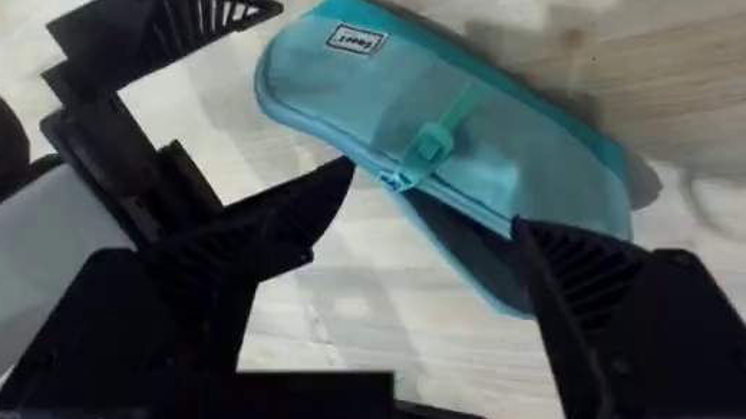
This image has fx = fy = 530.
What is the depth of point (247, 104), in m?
0.443
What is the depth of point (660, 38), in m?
0.255
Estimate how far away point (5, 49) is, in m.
0.642
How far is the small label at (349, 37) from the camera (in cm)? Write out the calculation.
Physical size ≈ 3.0 cm
Opposite edges: (332, 34), (379, 45)
Size in pixels = √((379 - 332)² + (45 - 34)²) = 48 px
Distance from the camera = focal length × physical size / size in pixels = 530 × 3.0 / 48 = 33.1 cm
